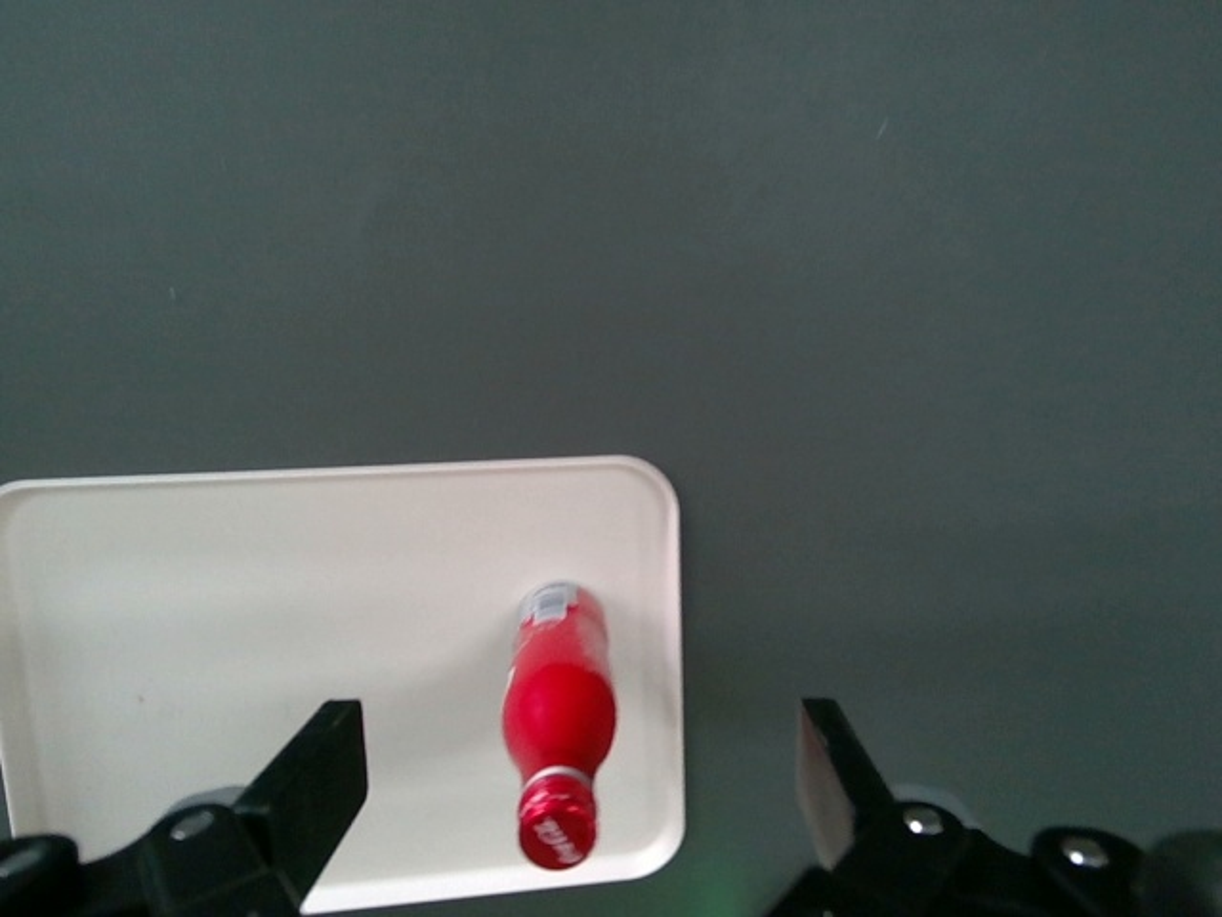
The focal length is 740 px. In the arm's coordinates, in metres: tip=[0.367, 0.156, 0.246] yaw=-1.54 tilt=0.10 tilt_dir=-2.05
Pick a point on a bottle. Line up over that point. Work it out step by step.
Bottle: pixel (558, 717)
Spot straight below the gripper: (563, 477)
Gap right in the picture ≈ -0.005 m
Gap up in the picture ≈ -0.060 m
Picture right, in the arm's axes = (cos(yaw), sin(yaw)) = (cos(-1.54), sin(-1.54)) = (0.031, -1.000)
Picture up, in the arm's axes = (-sin(yaw), cos(yaw)) = (1.000, 0.031)
Move = gap right · picture right + gap up · picture up = -0.005 · (0.031, -1.000) + (-0.060) · (1.000, 0.031) = (-0.060, 0.003) m
Goal = tip + move = (0.367, 0.156) + (-0.060, 0.003) = (0.307, 0.159) m
Distance to move = √((-0.060)² + 0.003²) = 0.060 m
Lined up before moving (within 0.02 m)? 0.060 ≥ 0.02, so no
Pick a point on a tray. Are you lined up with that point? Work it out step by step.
Tray: pixel (184, 612)
Spot straight below the gripper: (563, 477)
Gap right in the picture ≈ -0.207 m
Gap up in the picture ≈ -0.067 m
Picture right, in the arm's axes = (cos(yaw), sin(yaw)) = (cos(-1.54), sin(-1.54)) = (0.031, -1.000)
Picture up, in the arm's axes = (-sin(yaw), cos(yaw)) = (1.000, 0.031)
Move = gap right · picture right + gap up · picture up = -0.207 · (0.031, -1.000) + (-0.067) · (1.000, 0.031) = (-0.073, 0.205) m
Goal = tip + move = (0.367, 0.156) + (-0.073, 0.205) = (0.294, 0.361) m
Distance to move = √((-0.073)² + 0.205²) = 0.218 m
Lined up (within 0.02 m)? 0.218 ≥ 0.02, so no
